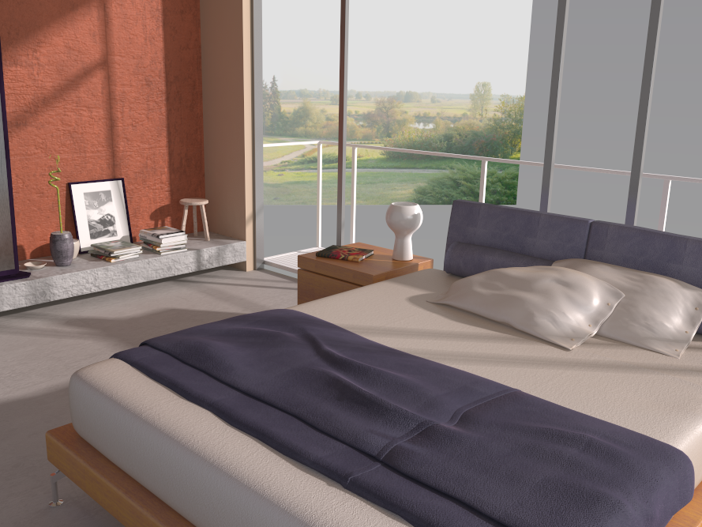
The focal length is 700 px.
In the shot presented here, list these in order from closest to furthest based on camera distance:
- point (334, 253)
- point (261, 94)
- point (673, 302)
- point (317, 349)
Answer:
1. point (317, 349)
2. point (673, 302)
3. point (334, 253)
4. point (261, 94)

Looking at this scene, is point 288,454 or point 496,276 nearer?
point 288,454

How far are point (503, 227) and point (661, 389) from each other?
1.52 metres

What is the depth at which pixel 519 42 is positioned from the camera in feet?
74.3

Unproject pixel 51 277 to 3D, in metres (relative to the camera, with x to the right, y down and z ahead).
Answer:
(-2.06, 0.10, 4.81)

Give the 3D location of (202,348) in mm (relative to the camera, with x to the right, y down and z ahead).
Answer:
(-563, 320, 2652)

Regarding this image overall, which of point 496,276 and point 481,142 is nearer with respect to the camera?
point 496,276

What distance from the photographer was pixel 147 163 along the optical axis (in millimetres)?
5821

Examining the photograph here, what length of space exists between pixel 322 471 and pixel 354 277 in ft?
7.14

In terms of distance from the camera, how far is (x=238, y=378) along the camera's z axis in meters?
2.44

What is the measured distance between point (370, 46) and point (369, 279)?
19.5 metres

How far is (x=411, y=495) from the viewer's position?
1.78 meters

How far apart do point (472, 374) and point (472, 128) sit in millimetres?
21458

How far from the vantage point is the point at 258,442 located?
2072 mm

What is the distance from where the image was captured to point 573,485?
1.82m

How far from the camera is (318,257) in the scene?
4.27 meters

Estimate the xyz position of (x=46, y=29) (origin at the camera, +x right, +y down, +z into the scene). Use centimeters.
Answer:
(-220, -169, 502)

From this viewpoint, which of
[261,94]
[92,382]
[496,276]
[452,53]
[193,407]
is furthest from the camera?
[452,53]

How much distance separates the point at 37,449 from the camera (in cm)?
310

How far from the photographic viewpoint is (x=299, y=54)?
2189 centimetres

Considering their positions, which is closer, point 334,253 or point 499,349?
point 499,349

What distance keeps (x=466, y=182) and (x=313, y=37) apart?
22.7ft

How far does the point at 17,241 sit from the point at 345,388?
3.80 m
